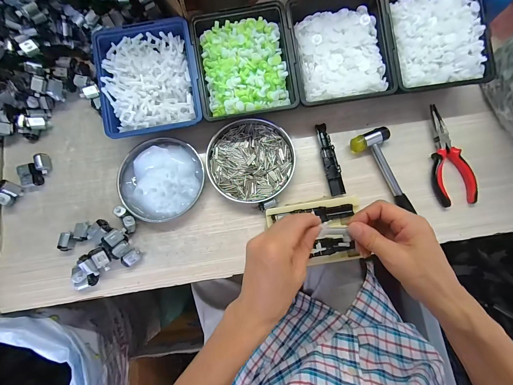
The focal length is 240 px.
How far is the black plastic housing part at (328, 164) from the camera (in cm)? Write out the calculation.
Edge pixels: (321, 123), (338, 195)
True size across the line of sight ≈ 11.8 cm
Size in pixels = √((338 − 321)² + (195 − 123)²) = 74 px
Depth = focal length × true size / size in pixels = 240 × 11.8 / 74 = 38.3 cm
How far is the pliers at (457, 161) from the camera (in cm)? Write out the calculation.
Edge pixels: (434, 103), (448, 207)
True size across the line of sight ≈ 16.5 cm
Size in pixels = √((448 − 434)² + (207 − 103)²) = 105 px
Depth = focal length × true size / size in pixels = 240 × 16.5 / 105 = 37.7 cm
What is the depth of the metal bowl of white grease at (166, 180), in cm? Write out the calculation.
Edge pixels: (116, 180), (204, 180)
True size across the line of sight ≈ 13.8 cm
Size in pixels = 204 − 116 = 88 px
Depth = focal length × true size / size in pixels = 240 × 13.8 / 88 = 37.6 cm
